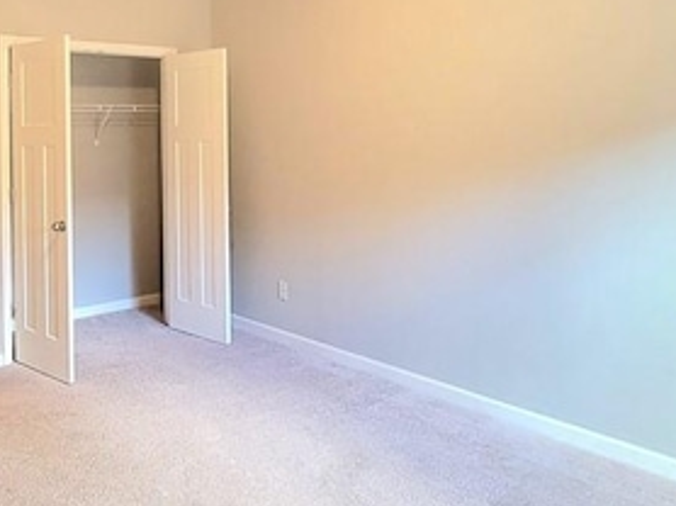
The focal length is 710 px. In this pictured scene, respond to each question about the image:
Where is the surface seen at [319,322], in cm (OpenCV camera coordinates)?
(-15, 39, 453)

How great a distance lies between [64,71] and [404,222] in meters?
2.04

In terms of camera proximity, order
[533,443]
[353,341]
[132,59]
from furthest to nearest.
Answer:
[132,59] → [353,341] → [533,443]

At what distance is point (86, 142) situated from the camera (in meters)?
5.17

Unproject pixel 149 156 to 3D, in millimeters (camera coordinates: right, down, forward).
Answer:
(-1549, -785, 5564)

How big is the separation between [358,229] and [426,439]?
1.22 m

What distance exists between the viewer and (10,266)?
4.17 meters

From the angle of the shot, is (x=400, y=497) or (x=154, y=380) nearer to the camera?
(x=400, y=497)

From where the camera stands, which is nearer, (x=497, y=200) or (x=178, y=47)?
(x=497, y=200)

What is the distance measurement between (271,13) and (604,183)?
237cm

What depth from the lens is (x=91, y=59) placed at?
5.07 metres

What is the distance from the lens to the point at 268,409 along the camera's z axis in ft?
12.1

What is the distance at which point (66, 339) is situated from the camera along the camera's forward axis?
3.88m

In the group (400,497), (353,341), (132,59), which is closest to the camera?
(400,497)

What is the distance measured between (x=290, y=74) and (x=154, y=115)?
5.31 feet

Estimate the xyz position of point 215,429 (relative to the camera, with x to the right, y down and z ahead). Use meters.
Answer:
(-0.60, 0.80, 3.45)

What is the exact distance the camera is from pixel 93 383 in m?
3.94

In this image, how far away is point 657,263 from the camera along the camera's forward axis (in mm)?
3107

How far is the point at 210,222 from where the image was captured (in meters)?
4.74

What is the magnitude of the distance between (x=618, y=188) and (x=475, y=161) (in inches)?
26.5

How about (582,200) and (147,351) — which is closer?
(582,200)

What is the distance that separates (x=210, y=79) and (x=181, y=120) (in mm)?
421

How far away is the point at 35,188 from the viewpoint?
155 inches
